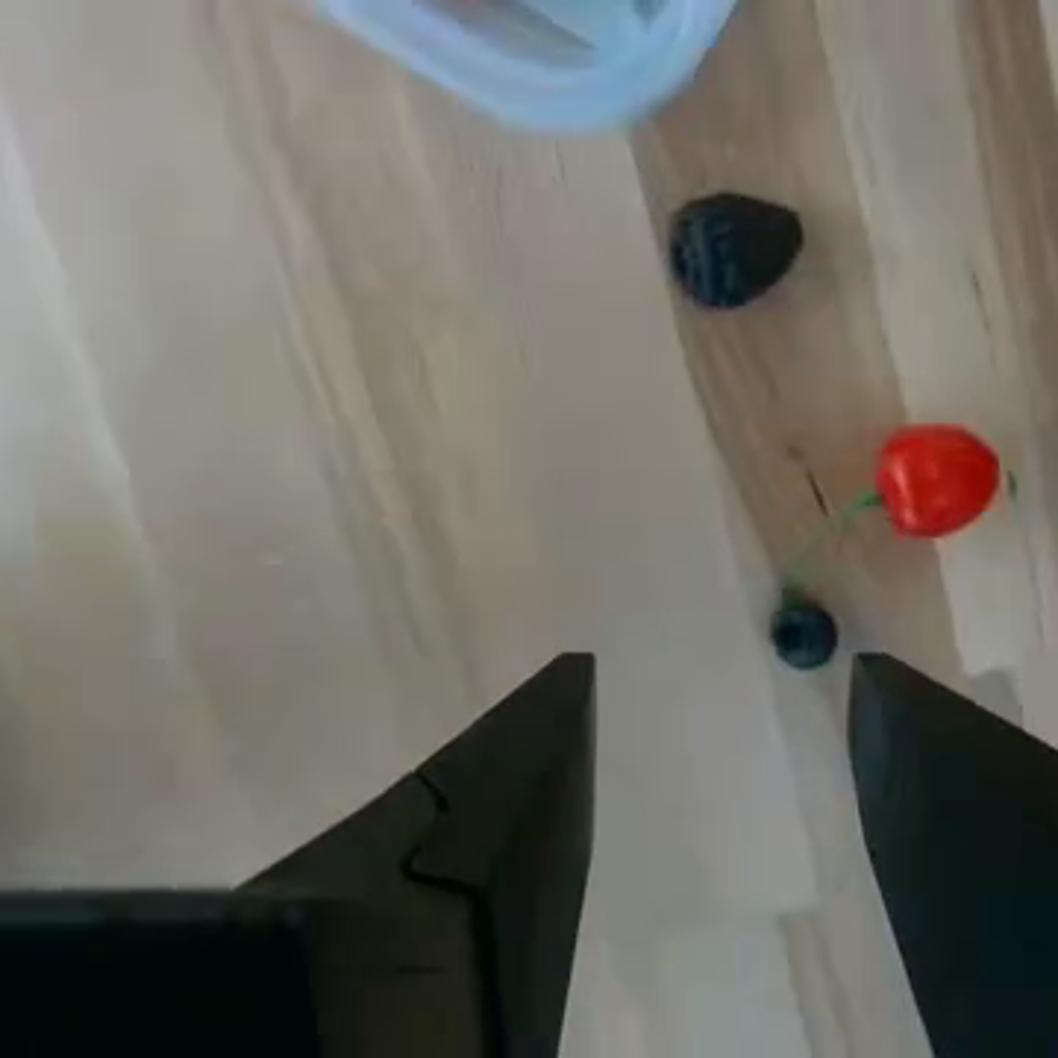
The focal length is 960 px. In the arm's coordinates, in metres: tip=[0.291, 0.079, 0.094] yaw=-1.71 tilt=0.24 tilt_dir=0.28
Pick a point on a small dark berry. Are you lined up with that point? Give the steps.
Small dark berry: pixel (803, 636)
Where the gripper would land: (749, 562)
Offset right in the picture ≈ 0.012 m
Offset up in the picture ≈ -0.014 m
Picture right, in the arm's axes = (cos(yaw), sin(yaw)) = (cos(-1.71), sin(-1.71)) = (-0.139, -0.990)
Picture up, in the arm's axes = (-sin(yaw), cos(yaw)) = (0.990, -0.139)
Move = offset right × picture right + offset up × picture up = 0.012 × (-0.139, -0.990) + (-0.014) × (0.990, -0.139) = (-0.016, -0.010) m
Target = tip + move = (0.291, 0.079) + (-0.016, -0.010) = (0.275, 0.069) m
Distance to move = √((-0.016)² + (-0.010)²) = 0.019 m
Lined up (within 0.02 m)? 0.019 < 0.02, so yes
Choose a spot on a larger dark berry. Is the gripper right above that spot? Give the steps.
Larger dark berry: pixel (736, 248)
Where the gripper would land: (749, 562)
Offset right in the picture ≈ -0.002 m
Offset up in the picture ≈ 0.066 m
Picture right, in the arm's axes = (cos(yaw), sin(yaw)) = (cos(-1.71), sin(-1.71)) = (-0.139, -0.990)
Picture up, in the arm's axes = (-sin(yaw), cos(yaw)) = (0.990, -0.139)
Move = offset right × picture right + offset up × picture up = -0.002 × (-0.139, -0.990) + 0.066 × (0.990, -0.139) = (0.066, -0.007) m
Target = tip + move = (0.291, 0.079) + (0.066, -0.007) = (0.357, 0.072) m
Distance to move = √(0.066² + (-0.007)²) = 0.066 m
Lined up (within 0.02 m)? 0.066 ≥ 0.02, so no
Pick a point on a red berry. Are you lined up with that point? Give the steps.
Red berry: pixel (936, 480)
Where the gripper would land: (749, 562)
Offset right in the picture ≈ 0.038 m
Offset up in the picture ≈ 0.019 m
Picture right, in the arm's axes = (cos(yaw), sin(yaw)) = (cos(-1.71), sin(-1.71)) = (-0.139, -0.990)
Picture up, in the arm's axes = (-sin(yaw), cos(yaw)) = (0.990, -0.139)
Move = offset right × picture right + offset up × picture up = 0.038 × (-0.139, -0.990) + 0.019 × (0.990, -0.139) = (0.014, -0.040) m
Target = tip + move = (0.291, 0.079) + (0.014, -0.040) = (0.305, 0.039) m
Distance to move = √(0.014² + (-0.040)²) = 0.042 m
Lined up (within 0.02 m)? 0.042 ≥ 0.02, so no
